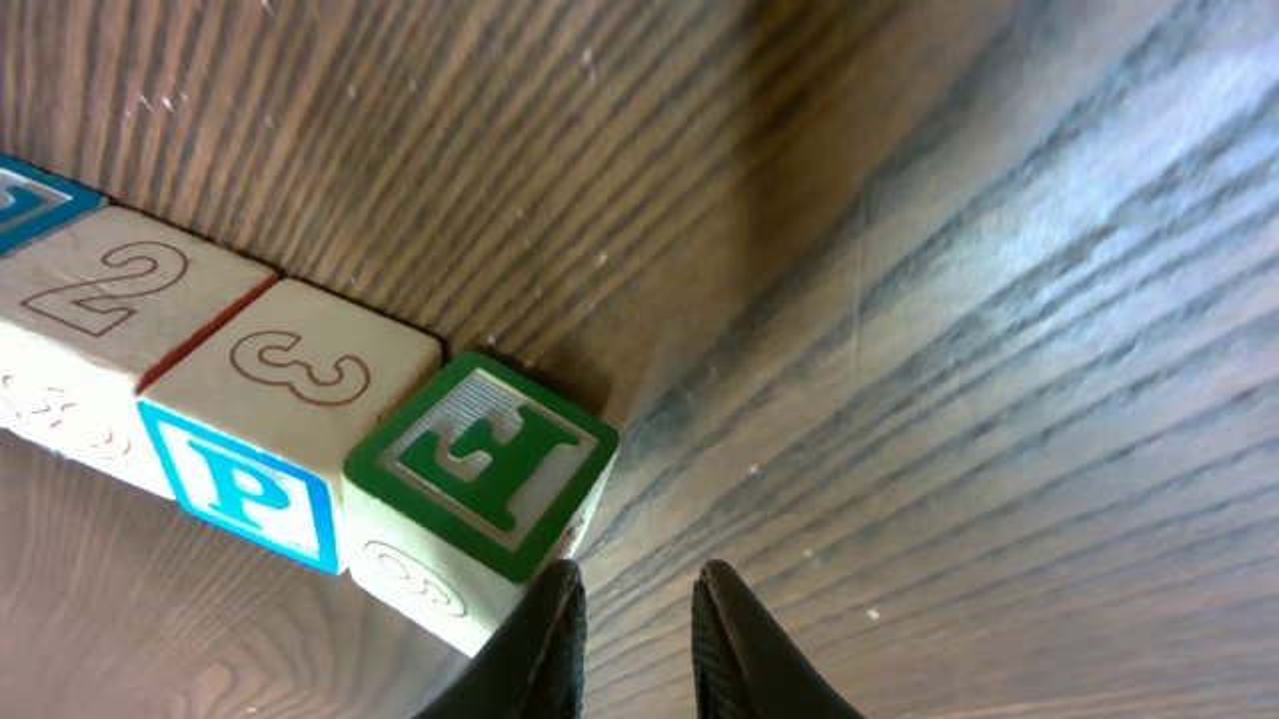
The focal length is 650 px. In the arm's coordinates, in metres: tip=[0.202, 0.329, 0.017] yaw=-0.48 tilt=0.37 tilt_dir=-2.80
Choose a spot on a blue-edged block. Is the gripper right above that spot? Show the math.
Blue-edged block: pixel (46, 200)
Spot straight below the gripper: (671, 466)
Error right in the image ≈ -0.105 m
Error up in the image ≈ 0.040 m
Image right, in the arm's axes = (cos(yaw), sin(yaw)) = (cos(-0.48), sin(-0.48)) = (0.887, -0.462)
Image up, in the arm's axes = (-sin(yaw), cos(yaw)) = (0.462, 0.887)
Move = error right × image right + error up × image up = -0.105 × (0.887, -0.462) + 0.040 × (0.462, 0.887) = (-0.075, 0.084) m
Target = tip + move = (0.202, 0.329) + (-0.075, 0.084) = (0.127, 0.413) m
Length of the move = √((-0.075)² + 0.084²) = 0.113 m
Lined up (within 0.02 m)? 0.113 ≥ 0.02, so no
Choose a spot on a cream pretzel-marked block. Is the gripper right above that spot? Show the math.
Cream pretzel-marked block: pixel (122, 288)
Spot straight below the gripper: (671, 466)
Error right in the image ≈ -0.085 m
Error up in the image ≈ 0.033 m
Image right, in the arm's axes = (cos(yaw), sin(yaw)) = (cos(-0.48), sin(-0.48)) = (0.887, -0.462)
Image up, in the arm's axes = (-sin(yaw), cos(yaw)) = (0.462, 0.887)
Move = error right × image right + error up × image up = -0.085 × (0.887, -0.462) + 0.033 × (0.462, 0.887) = (-0.060, 0.069) m
Target = tip + move = (0.202, 0.329) + (-0.060, 0.069) = (0.142, 0.398) m
Length of the move = √((-0.060)² + 0.069²) = 0.091 m
Lined up (within 0.02 m)? 0.091 ≥ 0.02, so no
